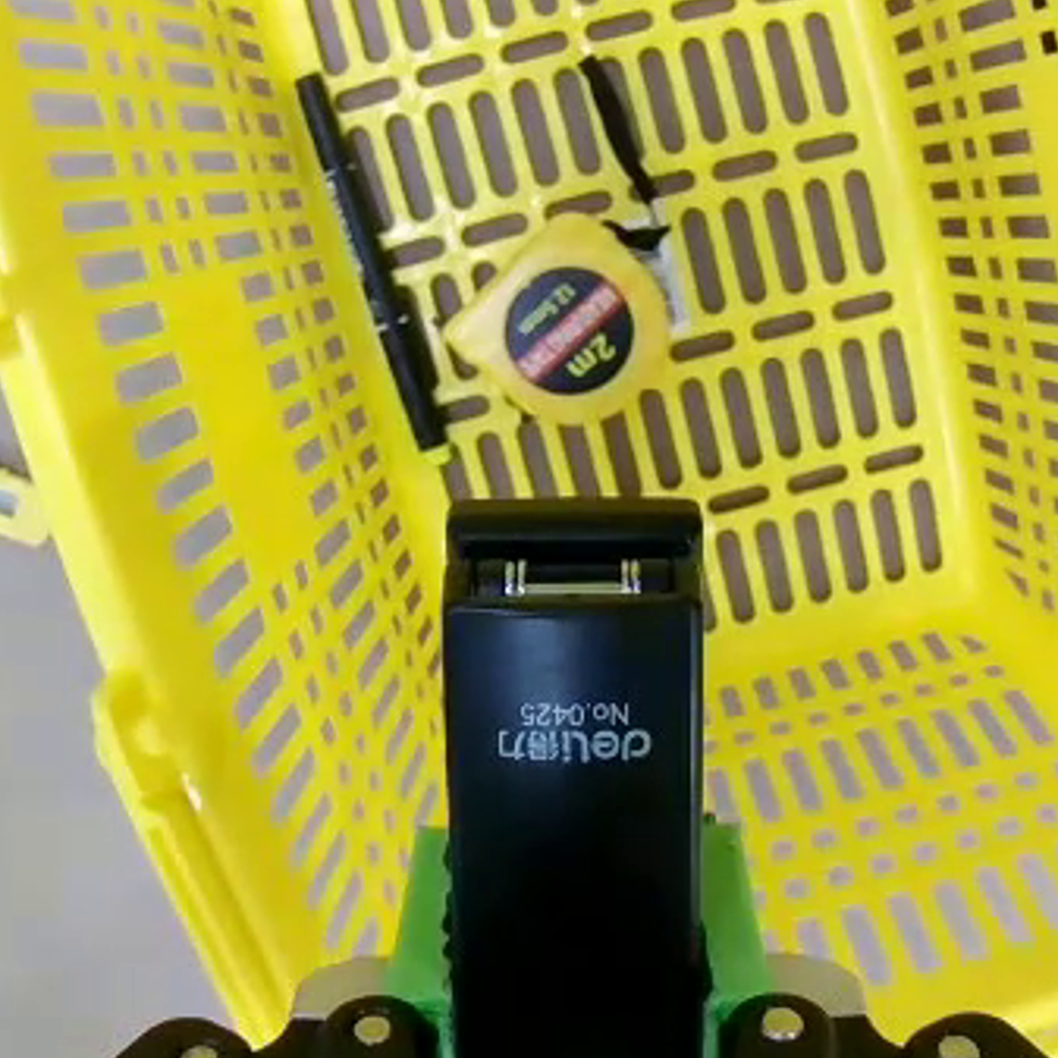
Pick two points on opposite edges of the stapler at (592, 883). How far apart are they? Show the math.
Real size ≈ 2.5 cm
Edges: (453, 883), (701, 883)
Size in pixels = 701 - 453 = 248 px
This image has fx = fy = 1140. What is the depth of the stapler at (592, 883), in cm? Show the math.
Depth = focal length · real size / size in pixels = 1140 · 2.5 / 248 = 11.5 cm
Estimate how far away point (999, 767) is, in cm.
30.9
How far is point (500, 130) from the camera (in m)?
0.347
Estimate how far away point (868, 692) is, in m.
0.358
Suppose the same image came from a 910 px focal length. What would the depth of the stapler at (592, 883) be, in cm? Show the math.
Depth = focal length · real size / size in pixels = 910 · 2.5 / 248 = 9.2 cm
